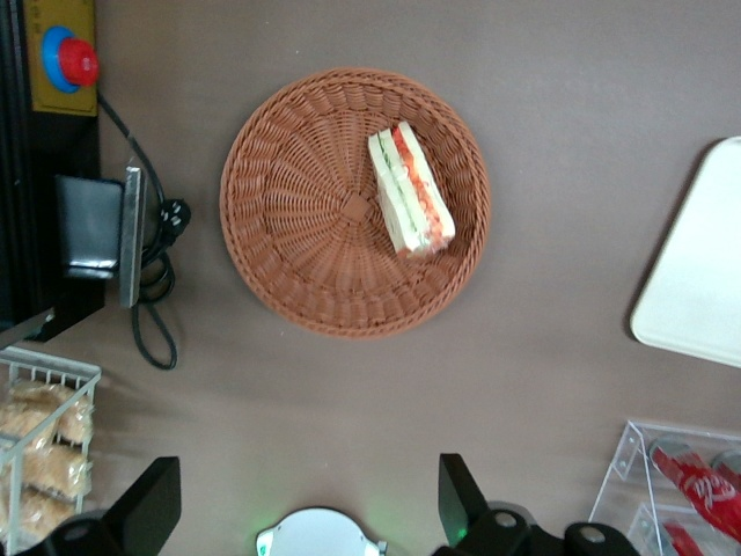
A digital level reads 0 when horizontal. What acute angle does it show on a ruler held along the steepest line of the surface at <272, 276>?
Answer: 49 degrees.
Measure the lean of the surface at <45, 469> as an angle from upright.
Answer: 87 degrees.
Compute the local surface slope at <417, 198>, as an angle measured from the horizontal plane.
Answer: 40 degrees.
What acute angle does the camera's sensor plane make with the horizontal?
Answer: 16 degrees.
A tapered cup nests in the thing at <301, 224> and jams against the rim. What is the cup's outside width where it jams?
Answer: 27.3 centimetres.
